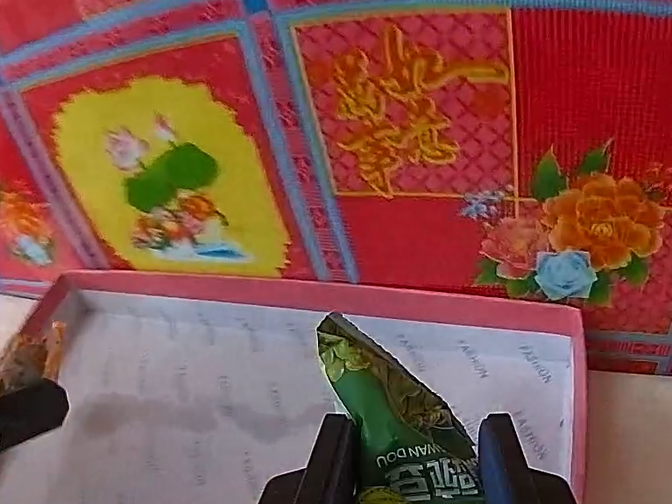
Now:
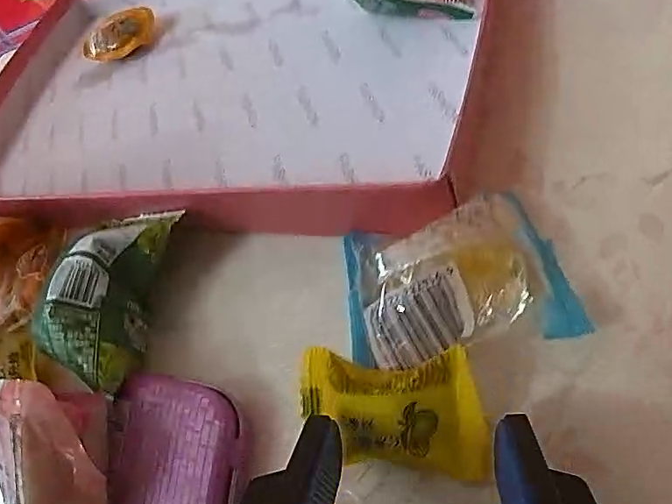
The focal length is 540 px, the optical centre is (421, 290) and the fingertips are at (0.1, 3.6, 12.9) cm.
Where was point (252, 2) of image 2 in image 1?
[280, 388]
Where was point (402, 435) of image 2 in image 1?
out of view
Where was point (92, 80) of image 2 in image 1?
[93, 410]
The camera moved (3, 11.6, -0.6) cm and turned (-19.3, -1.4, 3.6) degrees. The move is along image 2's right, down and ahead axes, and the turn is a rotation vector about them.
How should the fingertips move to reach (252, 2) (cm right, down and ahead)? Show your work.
Same point in image 1: (280, 388)
Lens distortion: too large to triangulate
Estimated depth ≈ 23.8 cm
Right of the camera ≈ -8.6 cm
Down from the camera ≈ -14.7 cm
Offset = (right, down, depth) - fingertips = (-8.6, -14.7, 23.8) - (0.1, 3.6, 12.9) = (-8.7, -18.3, 10.9) cm
Would the fingertips close on that exact spot? no
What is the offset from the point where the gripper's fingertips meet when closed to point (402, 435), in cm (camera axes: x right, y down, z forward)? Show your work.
Same point in image 1: out of view, so can't triangulate
Estimated depth ≈ 12.4 cm
Right of the camera = (x - centre x) × depth / focal length = (402 - 421) × 12.4 / 540 = -0.4 cm
Down from the camera = (y - centre y) × depth / focal length = (435 - 290) × 12.4 / 540 = 3.3 cm
Offset = (right, down, depth) - fingertips = (-0.4, 3.3, 12.4) - (0.1, 3.6, 12.9) = (-0.5, -0.3, -0.5) cm
Would the fingertips close on that exact spot? yes
